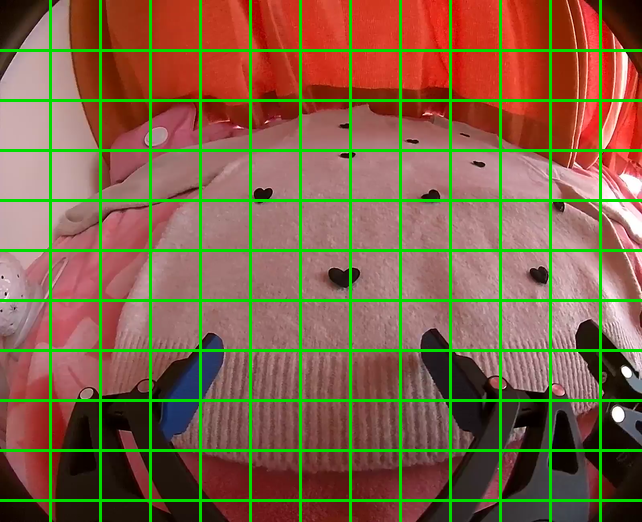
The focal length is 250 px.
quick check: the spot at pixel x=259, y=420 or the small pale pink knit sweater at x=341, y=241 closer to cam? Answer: spot at pixel x=259, y=420
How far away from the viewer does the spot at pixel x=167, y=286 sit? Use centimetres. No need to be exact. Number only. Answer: 17
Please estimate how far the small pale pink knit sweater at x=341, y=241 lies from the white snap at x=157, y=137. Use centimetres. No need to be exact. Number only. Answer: 46
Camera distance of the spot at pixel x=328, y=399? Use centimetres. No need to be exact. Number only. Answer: 11
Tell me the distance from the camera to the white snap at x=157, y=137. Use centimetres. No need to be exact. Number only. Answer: 37
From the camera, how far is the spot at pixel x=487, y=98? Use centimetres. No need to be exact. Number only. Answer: 30
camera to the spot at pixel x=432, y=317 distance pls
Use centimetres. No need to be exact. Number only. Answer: 13
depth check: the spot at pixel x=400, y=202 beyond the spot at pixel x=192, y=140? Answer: no
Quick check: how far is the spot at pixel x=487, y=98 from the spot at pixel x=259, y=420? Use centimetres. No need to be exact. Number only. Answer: 56
